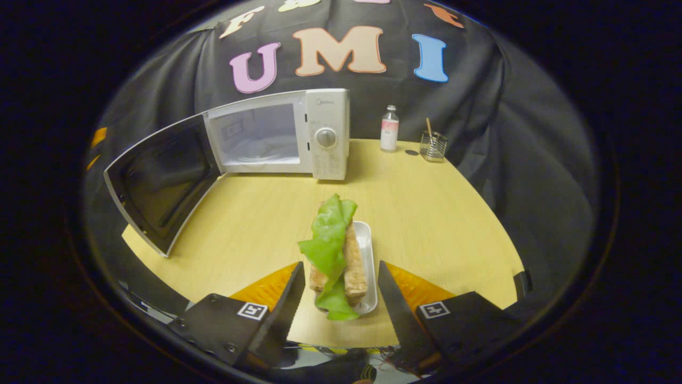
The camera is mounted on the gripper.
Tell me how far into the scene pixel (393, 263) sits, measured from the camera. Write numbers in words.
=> twenty-five centimetres
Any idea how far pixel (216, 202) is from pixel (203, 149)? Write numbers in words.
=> eighteen centimetres
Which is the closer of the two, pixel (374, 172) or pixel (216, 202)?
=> pixel (216, 202)
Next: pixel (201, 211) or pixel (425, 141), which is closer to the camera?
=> pixel (201, 211)
